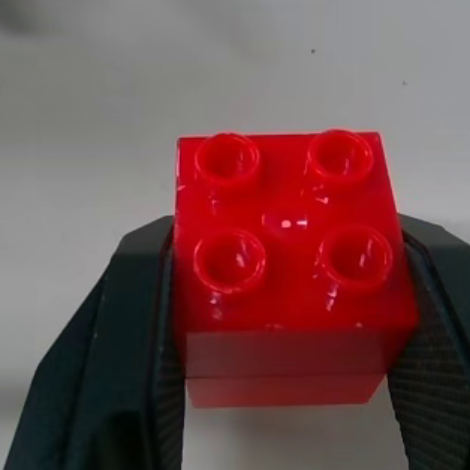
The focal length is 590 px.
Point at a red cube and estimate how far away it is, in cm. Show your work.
Pixel: (297, 313)
Edge pixels: (172, 271), (406, 265)
Size in the image = sqrt((406 - 172)^2 + (271 - 265)^2) = 234 px
Physical size: about 3.0 cm
Distance from the camera = focal length * physical size / size in the image = 590 * 3.0 / 234 = 7.6 cm
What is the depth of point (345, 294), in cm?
7.2
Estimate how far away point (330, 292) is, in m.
0.073
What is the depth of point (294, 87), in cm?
15.0
